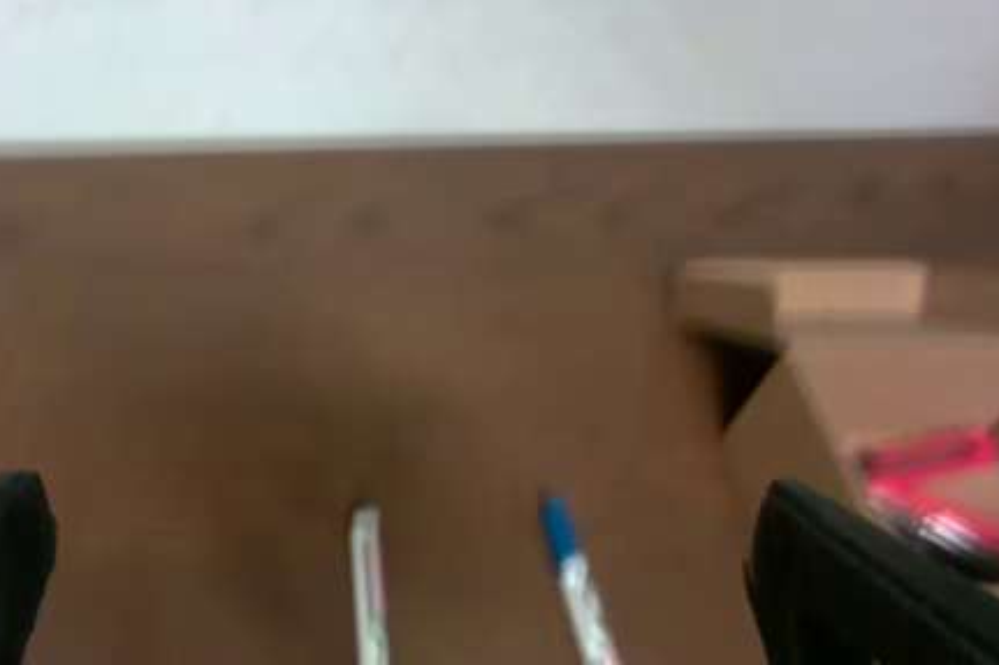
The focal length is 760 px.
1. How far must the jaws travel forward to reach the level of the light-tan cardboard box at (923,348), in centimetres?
Looks like 28.5 centimetres.
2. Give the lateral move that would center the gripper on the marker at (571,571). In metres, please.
0.100 metres to the right.
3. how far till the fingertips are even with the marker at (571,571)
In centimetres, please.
The marker at (571,571): 22.8 centimetres.
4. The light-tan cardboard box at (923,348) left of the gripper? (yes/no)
No
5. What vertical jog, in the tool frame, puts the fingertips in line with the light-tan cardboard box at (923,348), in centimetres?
It's 16.4 centimetres down.
